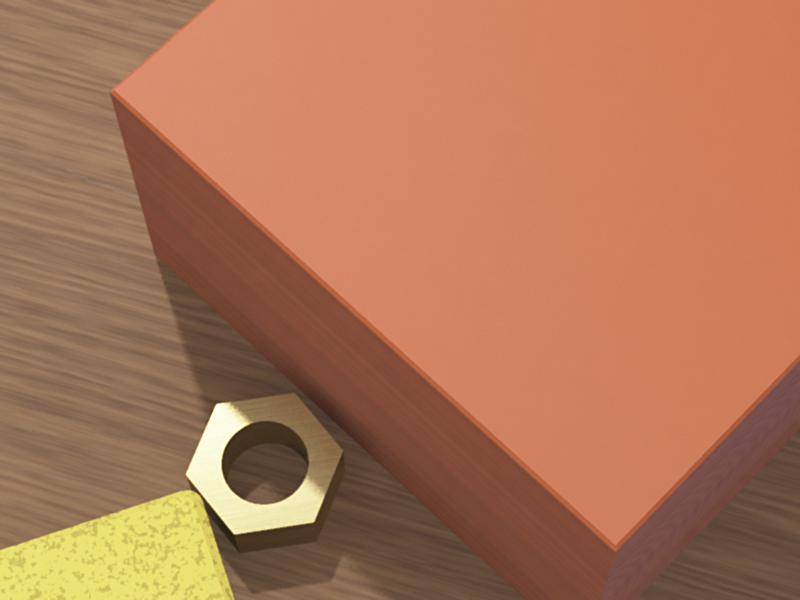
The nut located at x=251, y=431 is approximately 3.6 cm in width.
